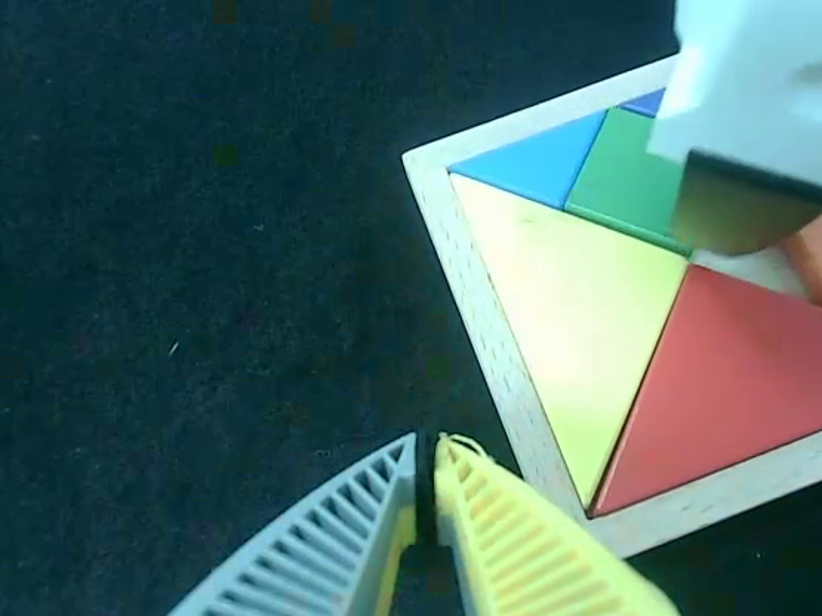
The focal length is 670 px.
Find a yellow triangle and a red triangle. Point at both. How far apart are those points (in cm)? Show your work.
Yellow triangle: pixel (578, 325), depth ~ 17.4 cm
Red triangle: pixel (770, 385), depth ~ 16.5 cm
Difference in the image plane ~ 4.8 cm
Depth difference = 17.4 - 16.5 = 0.9 cm
Straight-line distance = sqrt(difference in the image plane**2 + depth difference**2) = sqrt(4.8**2 + 0.9**2) = 4.9 cm
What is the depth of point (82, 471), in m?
0.17
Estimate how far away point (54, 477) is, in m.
0.17
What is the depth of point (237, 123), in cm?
20.6
